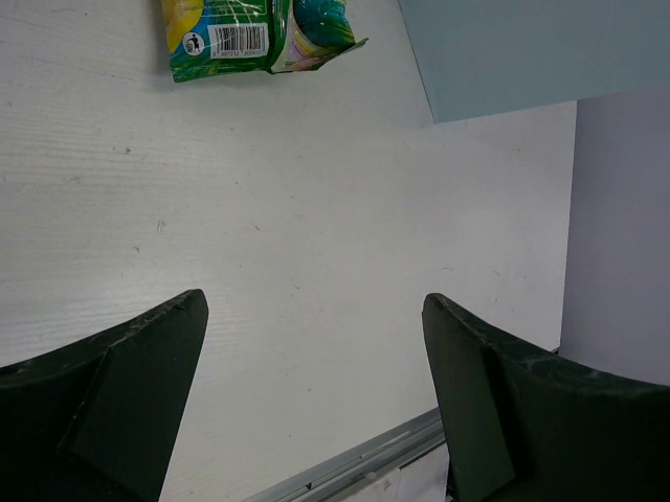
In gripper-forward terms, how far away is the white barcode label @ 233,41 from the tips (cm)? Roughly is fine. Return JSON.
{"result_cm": 16}
